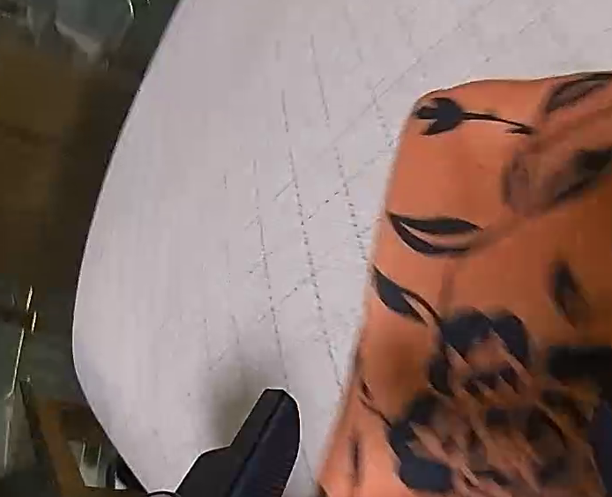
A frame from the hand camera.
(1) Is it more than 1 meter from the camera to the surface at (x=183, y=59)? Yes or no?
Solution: No
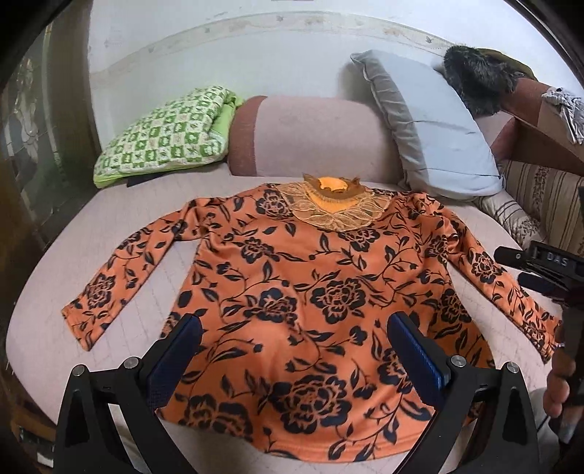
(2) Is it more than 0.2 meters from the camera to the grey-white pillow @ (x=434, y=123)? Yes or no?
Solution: Yes
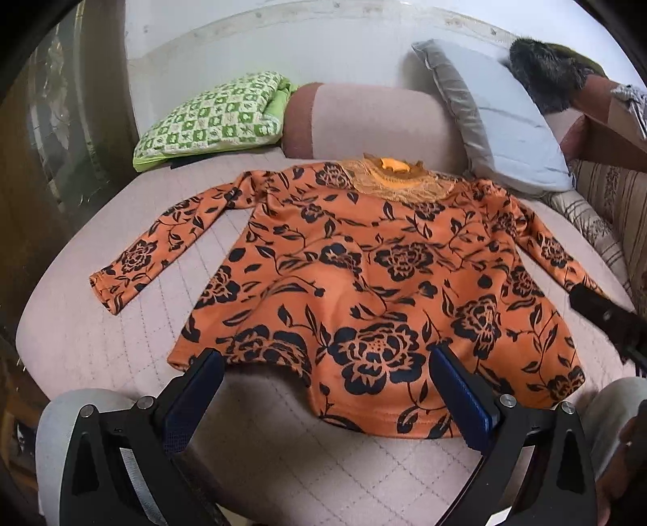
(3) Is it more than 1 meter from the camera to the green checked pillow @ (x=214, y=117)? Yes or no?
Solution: No
